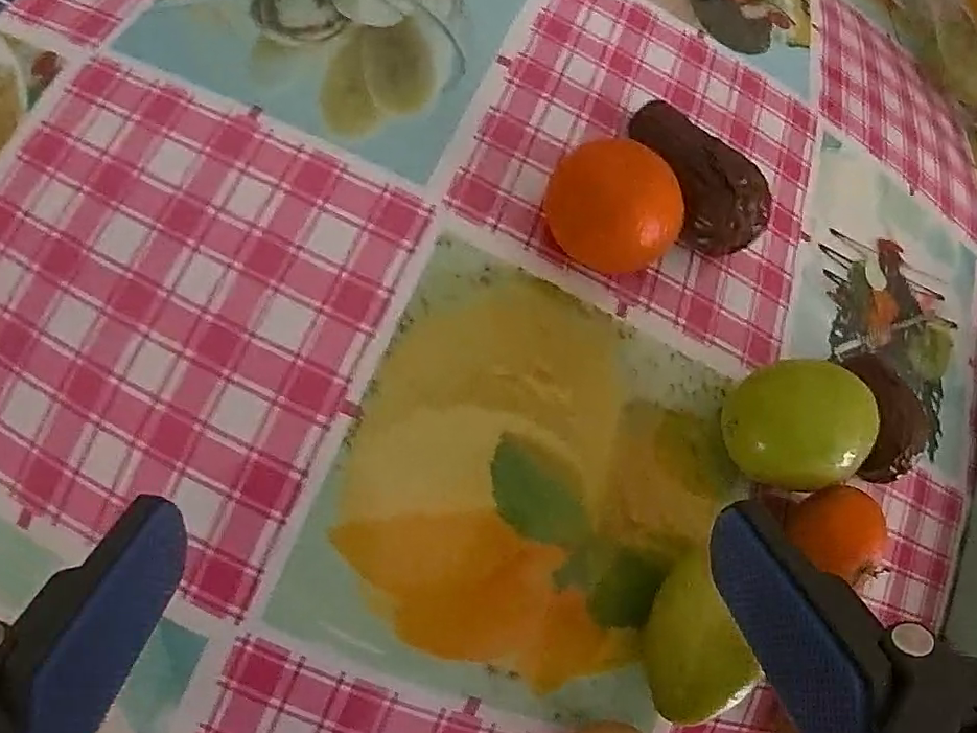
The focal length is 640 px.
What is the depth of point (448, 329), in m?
0.170
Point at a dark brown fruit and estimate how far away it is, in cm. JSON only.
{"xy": [726, 192], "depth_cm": 17.3}
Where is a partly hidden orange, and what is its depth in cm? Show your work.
Position in the image: (610, 202)
Opposite edges: (564, 156), (662, 254)
Size in pixels = sqrt((662 - 564)**2 + (254 - 156)**2) = 139 px
True size ~ 3.7 cm
Distance = focal length * true size / size in pixels = 640 * 3.7 / 139 = 17.0 cm
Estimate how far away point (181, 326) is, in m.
0.155
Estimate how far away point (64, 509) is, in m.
0.134
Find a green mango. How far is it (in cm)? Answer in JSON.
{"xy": [801, 424], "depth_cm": 15.3}
